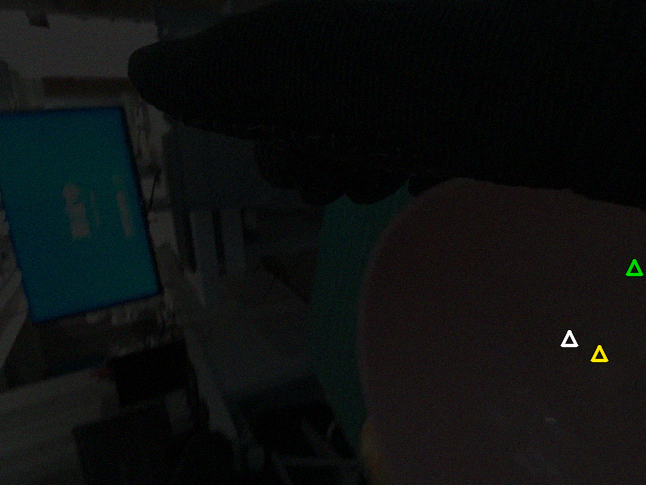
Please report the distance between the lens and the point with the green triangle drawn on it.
0.140 metres
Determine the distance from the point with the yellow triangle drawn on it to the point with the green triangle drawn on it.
0.043 metres
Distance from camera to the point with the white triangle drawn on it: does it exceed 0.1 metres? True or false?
true
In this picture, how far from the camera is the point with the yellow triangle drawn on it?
0.163 metres
